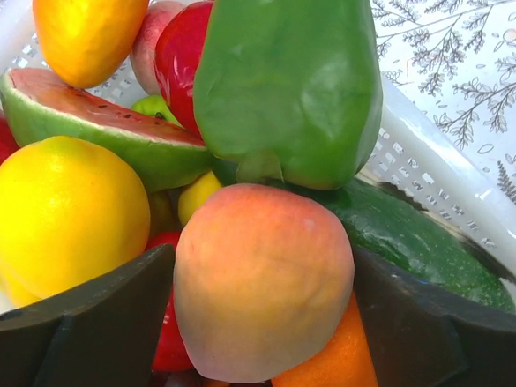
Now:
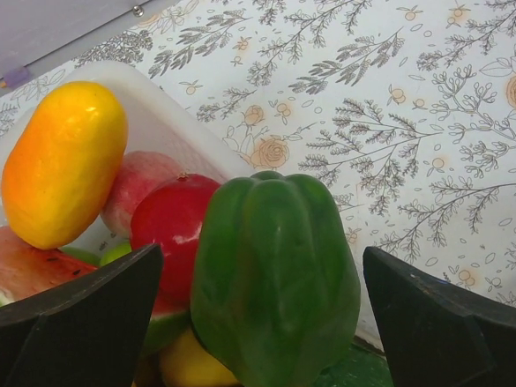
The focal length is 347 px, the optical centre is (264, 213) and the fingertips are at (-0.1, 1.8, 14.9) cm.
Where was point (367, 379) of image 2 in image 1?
[392, 215]
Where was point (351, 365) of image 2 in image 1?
[375, 200]
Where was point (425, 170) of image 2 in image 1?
[493, 44]
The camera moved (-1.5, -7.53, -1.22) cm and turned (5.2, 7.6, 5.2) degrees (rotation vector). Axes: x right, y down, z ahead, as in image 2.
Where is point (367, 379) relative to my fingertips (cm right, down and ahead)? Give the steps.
Match in image 1: (392, 215)
Lens distortion: small
Without the rotation = (392, 215) rotated by (-5.2, -7.6, -5.2) degrees = (343, 237)
Disparity in y = 237 - 379 = -142 px
Pixels from centre = 237 - 213 = 24 px
Depth = (focal length * move down - pixels from centre * move ahead) / disparity = (347 * (-7.53) - 24 * (-1.22)) / (-142) = (-2612.91 - (-29.28)) / (-142) = -2583.63 / (-142) = 18.2 cm
Right of the camera = (x - centre x) * depth / focal length = (367 - 264) * 18.2 / 347 = 5.4 cm
Down from the camera = (y - centre y) * depth / focal length = (379 - 213) * 18.2 / 347 = 8.7 cm
Offset = (right, down, depth) - fingertips = (5.4, 8.7, 18.2) - (-0.1, 1.8, 14.9) = (5.5, 6.9, 3.3) cm
If I closed now, would that point be between the fingertips? no
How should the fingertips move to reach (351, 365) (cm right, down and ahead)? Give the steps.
Match in image 1: (375, 200)
Lens distortion: small
Without the rotation = (375, 200) rotated by (-5.2, -7.6, -5.2) degrees = (326, 224)
Disparity in y = 224 - 365 = -141 px
Pixels from centre = 224 - 213 = 11 px
Depth = (focal length * move down - pixels from centre * move ahead) / disparity = (347 * (-7.53) - 11 * (-1.22)) / (-141) = (-2612.91 - (-13.42)) / (-141) = -2599.49 / (-141) = 18.4 cm
Right of the camera = (x - centre x) * depth / focal length = (351 - 264) * 18.4 / 347 = 4.6 cm
Down from the camera = (y - centre y) * depth / focal length = (365 - 213) * 18.4 / 347 = 8.1 cm
Offset = (right, down, depth) - fingertips = (4.6, 8.1, 18.4) - (-0.1, 1.8, 14.9) = (4.7, 6.3, 3.5) cm
If I closed now, would that point be between the fingertips? no
